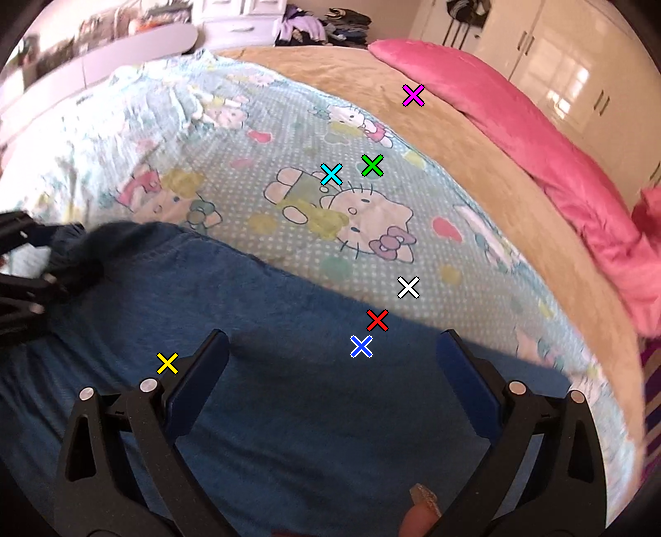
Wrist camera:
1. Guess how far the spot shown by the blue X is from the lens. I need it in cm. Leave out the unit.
13.3
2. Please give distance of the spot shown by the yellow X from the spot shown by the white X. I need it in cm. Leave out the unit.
16.0
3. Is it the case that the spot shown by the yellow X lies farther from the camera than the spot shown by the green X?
No.
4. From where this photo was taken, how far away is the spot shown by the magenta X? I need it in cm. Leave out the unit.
50.6
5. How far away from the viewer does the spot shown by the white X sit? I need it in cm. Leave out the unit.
17.6
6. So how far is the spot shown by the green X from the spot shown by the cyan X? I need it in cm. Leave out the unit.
5.4
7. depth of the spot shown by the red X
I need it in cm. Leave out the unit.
14.3
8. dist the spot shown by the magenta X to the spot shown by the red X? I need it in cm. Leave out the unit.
60.4
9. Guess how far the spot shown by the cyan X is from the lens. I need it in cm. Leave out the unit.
23.1
